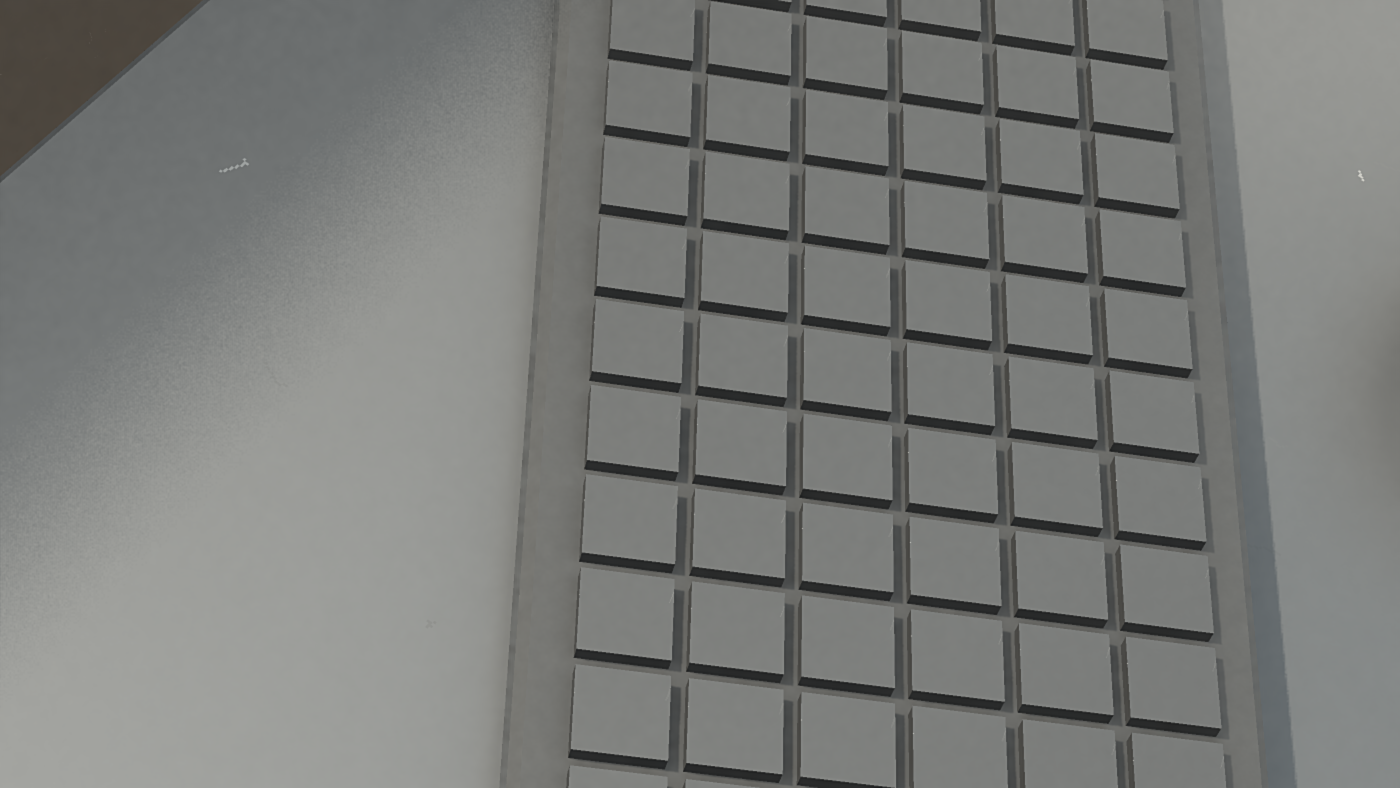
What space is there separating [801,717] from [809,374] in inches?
2.78

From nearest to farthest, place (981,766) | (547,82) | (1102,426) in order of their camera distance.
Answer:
(981,766) < (1102,426) < (547,82)

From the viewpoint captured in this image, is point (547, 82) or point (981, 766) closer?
point (981, 766)

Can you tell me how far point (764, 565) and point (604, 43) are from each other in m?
0.12

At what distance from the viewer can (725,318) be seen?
580mm

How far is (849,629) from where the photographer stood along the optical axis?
0.55m

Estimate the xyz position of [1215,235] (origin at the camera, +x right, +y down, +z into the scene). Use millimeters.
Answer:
(99, -30, 620)

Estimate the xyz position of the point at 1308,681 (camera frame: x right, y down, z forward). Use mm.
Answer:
(109, 51, 580)

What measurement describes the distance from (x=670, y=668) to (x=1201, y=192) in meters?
0.16

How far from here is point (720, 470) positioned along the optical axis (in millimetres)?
561

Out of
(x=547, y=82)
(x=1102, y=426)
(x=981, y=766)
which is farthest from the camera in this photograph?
(x=547, y=82)

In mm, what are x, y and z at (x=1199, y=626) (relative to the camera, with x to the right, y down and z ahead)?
(87, 40, 561)

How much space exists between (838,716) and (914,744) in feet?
0.04

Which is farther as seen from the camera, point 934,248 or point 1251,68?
point 1251,68

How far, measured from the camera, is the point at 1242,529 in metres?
0.58

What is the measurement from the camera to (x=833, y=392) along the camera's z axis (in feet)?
1.89

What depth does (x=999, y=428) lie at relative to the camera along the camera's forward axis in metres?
0.58

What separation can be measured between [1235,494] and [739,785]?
0.12m

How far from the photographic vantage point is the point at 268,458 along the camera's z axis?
1.852ft

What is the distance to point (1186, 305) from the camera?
603mm

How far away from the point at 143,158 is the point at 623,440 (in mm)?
110

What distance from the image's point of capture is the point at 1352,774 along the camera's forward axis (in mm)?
570
